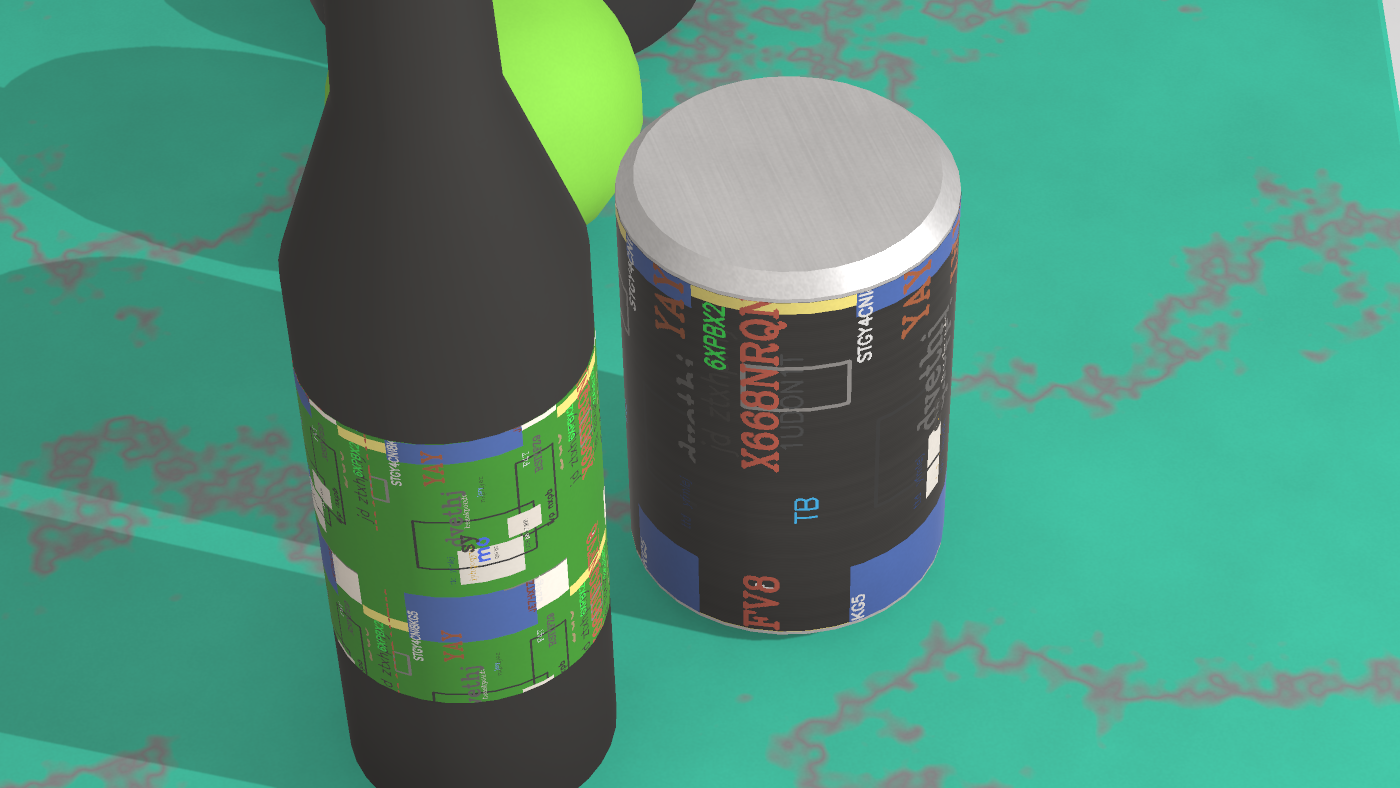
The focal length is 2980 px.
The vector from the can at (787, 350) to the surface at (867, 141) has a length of 5.3 cm.
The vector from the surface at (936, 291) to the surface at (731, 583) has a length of 8.8 cm.
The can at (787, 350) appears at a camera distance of 62.1 cm.
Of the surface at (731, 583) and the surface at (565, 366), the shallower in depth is the surface at (565, 366).
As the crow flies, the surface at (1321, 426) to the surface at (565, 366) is 24.0 cm.
